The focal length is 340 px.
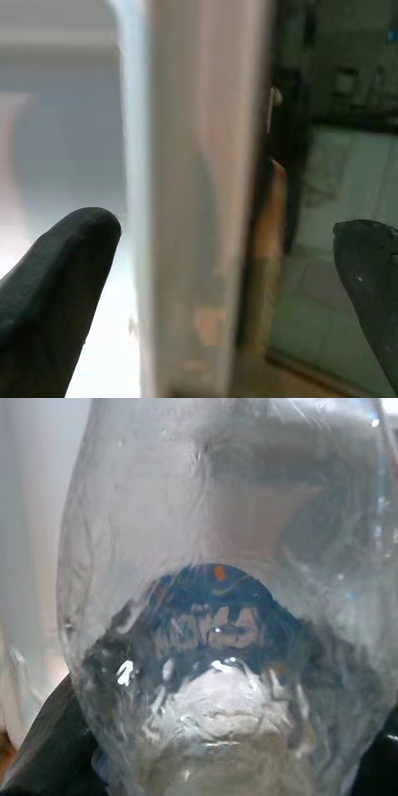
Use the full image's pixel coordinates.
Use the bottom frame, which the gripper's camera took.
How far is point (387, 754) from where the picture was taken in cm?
6.4

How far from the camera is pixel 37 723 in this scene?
67 mm

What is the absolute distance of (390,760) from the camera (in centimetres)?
6.4

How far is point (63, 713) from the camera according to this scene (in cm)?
6.7
